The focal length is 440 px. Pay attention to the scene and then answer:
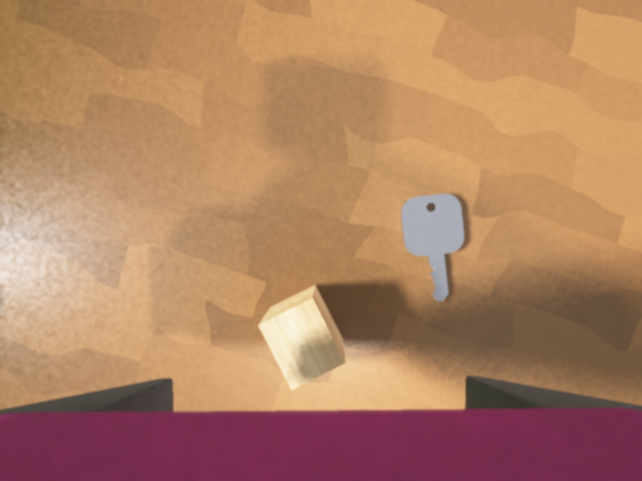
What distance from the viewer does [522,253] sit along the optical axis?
202mm

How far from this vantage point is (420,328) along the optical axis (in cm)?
20.4

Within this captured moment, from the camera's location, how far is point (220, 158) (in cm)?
20.2

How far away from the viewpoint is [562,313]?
0.20m

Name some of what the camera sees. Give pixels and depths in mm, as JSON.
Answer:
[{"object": "key", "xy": [433, 233], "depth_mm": 198}, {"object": "block", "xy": [303, 337], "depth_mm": 170}]

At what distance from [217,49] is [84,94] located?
6.4 centimetres

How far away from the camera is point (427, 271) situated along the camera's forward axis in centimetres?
20.3

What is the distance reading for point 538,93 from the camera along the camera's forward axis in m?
0.20

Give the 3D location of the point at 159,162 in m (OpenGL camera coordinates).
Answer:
(-0.074, 0.036, -0.203)

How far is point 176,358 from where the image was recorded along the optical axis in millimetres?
207

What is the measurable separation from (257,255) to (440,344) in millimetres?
94

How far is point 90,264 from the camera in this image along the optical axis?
20.6cm

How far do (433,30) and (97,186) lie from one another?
0.17 meters

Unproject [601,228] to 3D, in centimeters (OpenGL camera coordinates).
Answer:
(12.7, 0.5, -20.1)

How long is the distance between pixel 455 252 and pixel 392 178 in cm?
4.4
